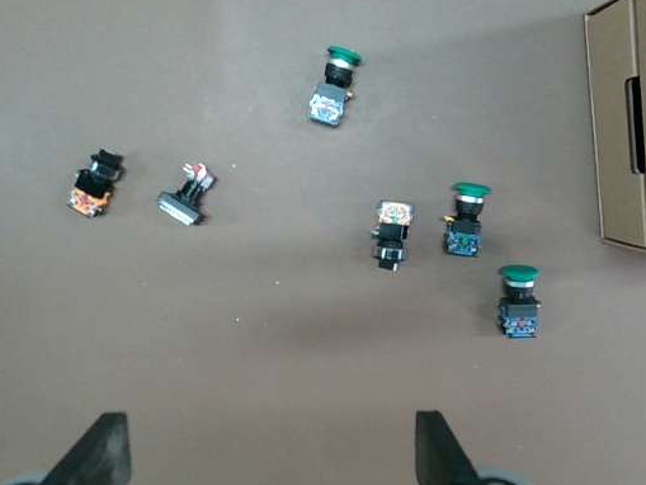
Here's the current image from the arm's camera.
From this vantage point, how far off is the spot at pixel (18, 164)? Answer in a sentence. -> The camera is separated from the spot at pixel (18, 164) by 57.0 centimeters.
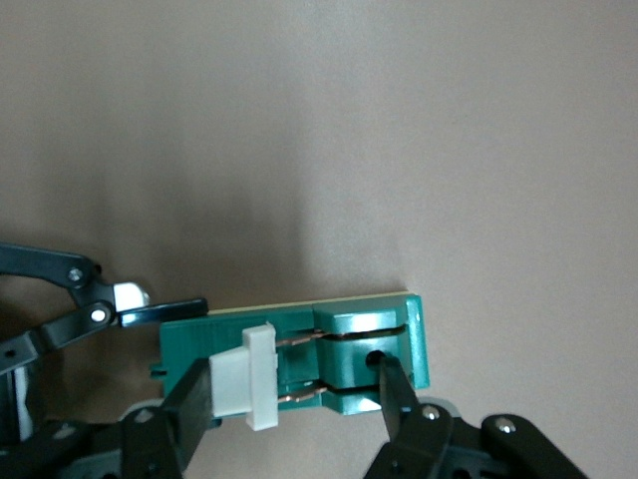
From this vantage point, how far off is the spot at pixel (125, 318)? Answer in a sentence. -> The camera is separated from the spot at pixel (125, 318) by 16.0 centimeters.
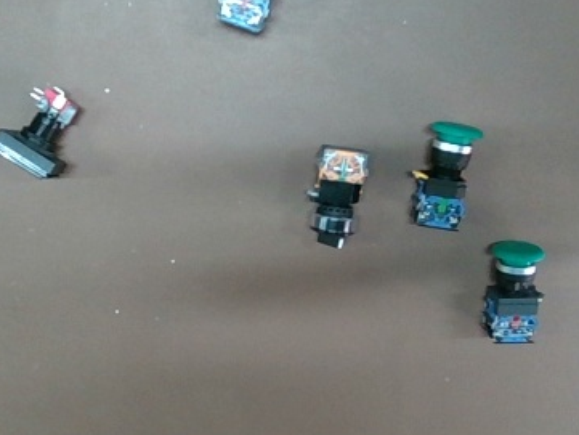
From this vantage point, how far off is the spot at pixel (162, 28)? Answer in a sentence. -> The camera is separated from the spot at pixel (162, 28) by 46.8 centimeters.
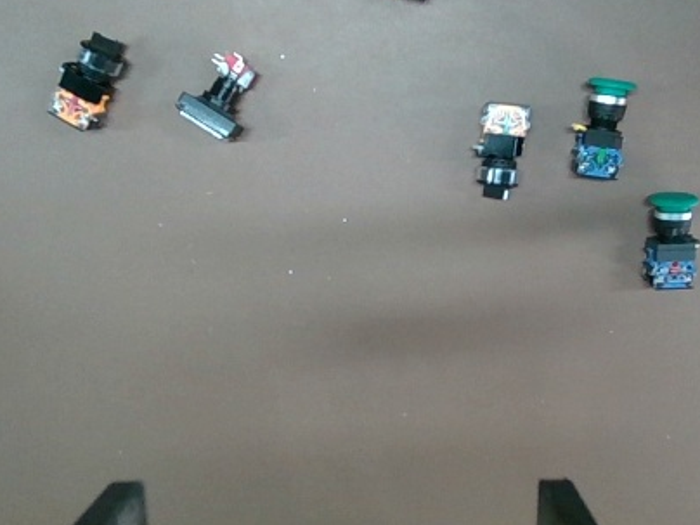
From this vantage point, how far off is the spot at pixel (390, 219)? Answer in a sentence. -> The camera is separated from the spot at pixel (390, 219) by 58.1 centimeters.
